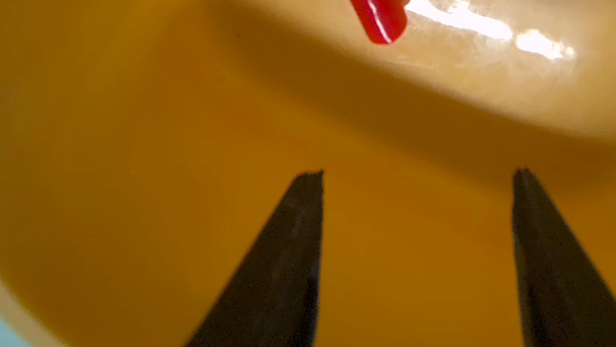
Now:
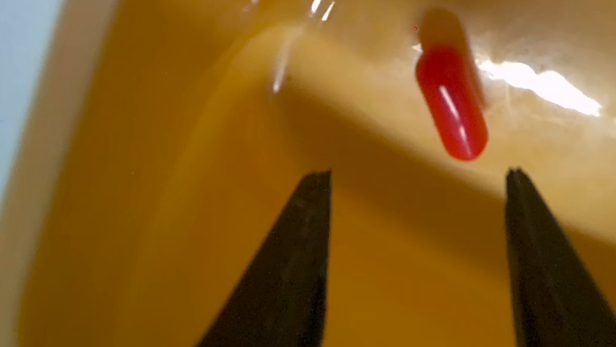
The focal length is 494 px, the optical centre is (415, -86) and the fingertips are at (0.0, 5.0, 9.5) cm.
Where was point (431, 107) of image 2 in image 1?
out of view
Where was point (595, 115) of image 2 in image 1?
[510, 4]
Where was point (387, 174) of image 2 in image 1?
[321, 72]
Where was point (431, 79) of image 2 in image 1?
out of view
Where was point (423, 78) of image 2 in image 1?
out of view
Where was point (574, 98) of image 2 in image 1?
out of view
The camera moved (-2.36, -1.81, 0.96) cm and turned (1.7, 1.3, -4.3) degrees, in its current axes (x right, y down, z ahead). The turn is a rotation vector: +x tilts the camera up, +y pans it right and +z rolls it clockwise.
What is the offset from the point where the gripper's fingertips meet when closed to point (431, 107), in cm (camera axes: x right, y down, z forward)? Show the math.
Same point in image 1: out of view, so can't triangulate
Estimated depth ~ 11.3 cm
Right of the camera ~ 0.4 cm
Down from the camera ~ 4.1 cm
Offset = (right, down, depth) - fingertips = (0.4, 4.1, 11.3) - (0.0, 5.0, 9.5) = (0.4, -0.9, 1.8) cm
Between the fingers? no
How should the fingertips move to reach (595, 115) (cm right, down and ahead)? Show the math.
Same point in image 1: (510, 4)
Lens distortion: small
Corrected for the turn = (510, 4) rotated by (-1.7, -1.3, 4.3) degrees = (491, 25)
Disparity in x = 491 - 595 = -104 px
Pixels from centre = 491 - 415 = 76 px
Depth = (focal length * move right - pixels from centre * move ahead) / disparity = (494 * (-2.36) - 76 * 0.96) / (-104) = (-1165.84 - 72.96) / (-104) = -1238.8 / (-104) = 11.9 cm
Right of the camera ~ 4.3 cm
Down from the camera ~ 4.6 cm
Offset = (right, down, depth) - fingertips = (4.3, 4.6, 11.9) - (0.0, 5.0, 9.5) = (4.3, -0.4, 2.4) cm
Between the fingers? no
